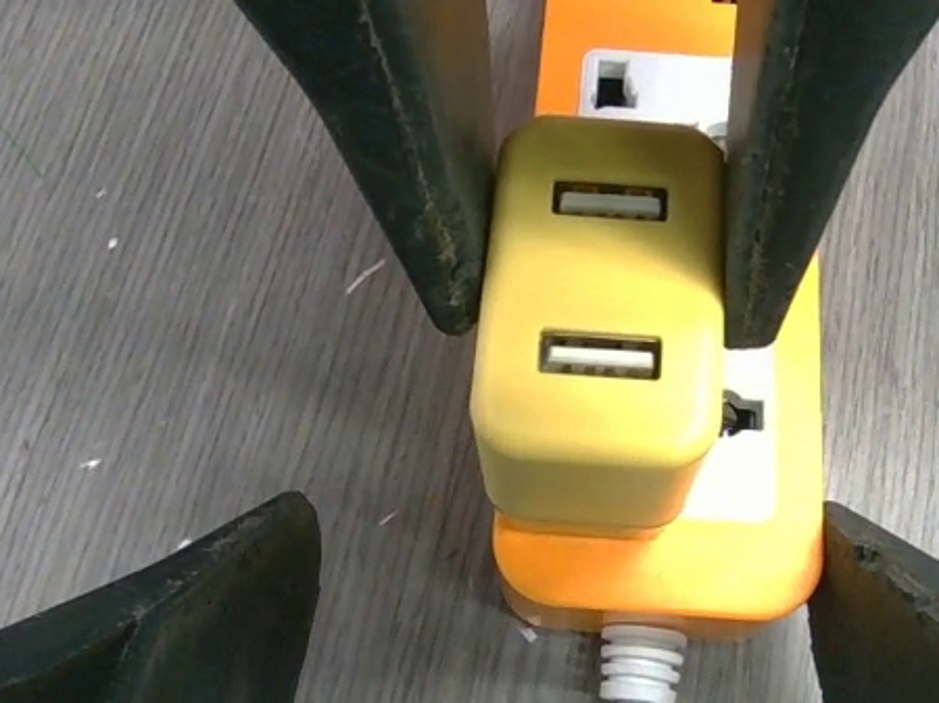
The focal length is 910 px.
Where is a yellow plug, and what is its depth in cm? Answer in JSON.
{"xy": [595, 395], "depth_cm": 9.1}
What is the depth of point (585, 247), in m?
0.095
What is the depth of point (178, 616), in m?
0.096
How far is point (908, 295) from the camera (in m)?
0.185
